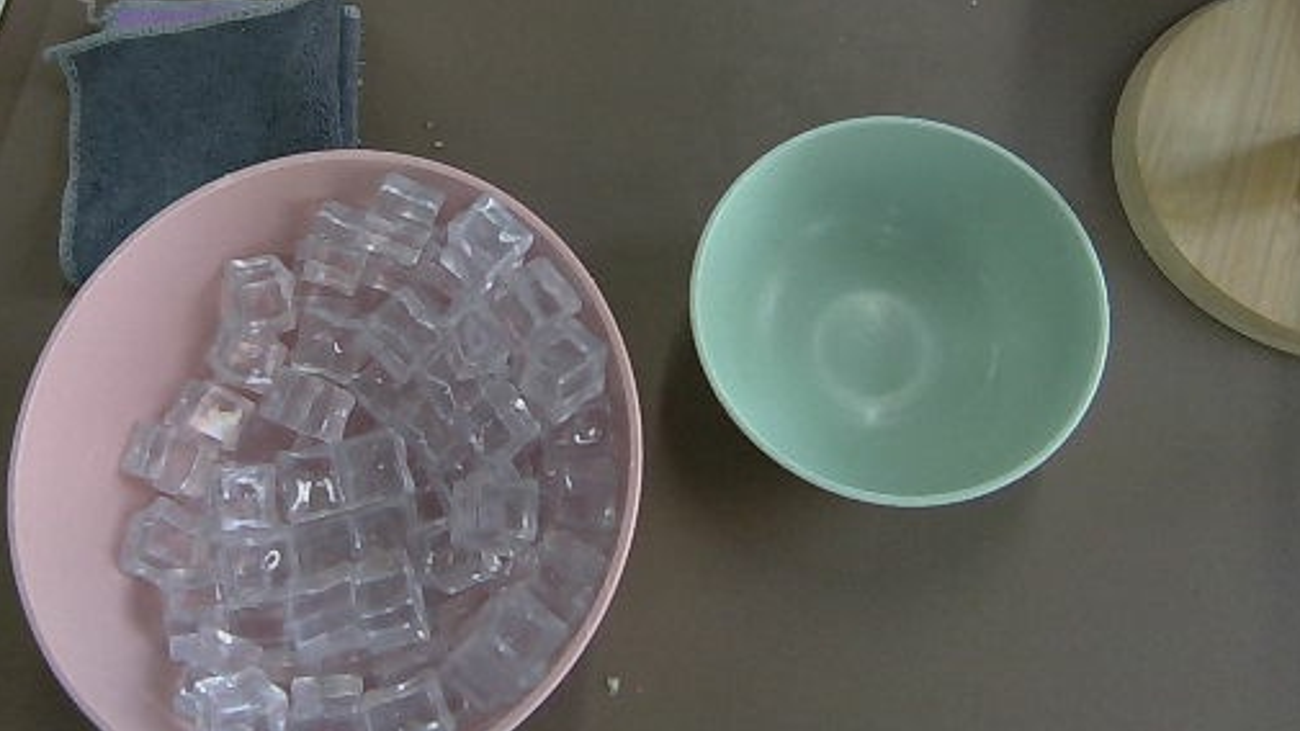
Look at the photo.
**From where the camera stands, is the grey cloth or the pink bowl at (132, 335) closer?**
pink bowl

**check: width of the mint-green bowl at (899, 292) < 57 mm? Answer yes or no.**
No

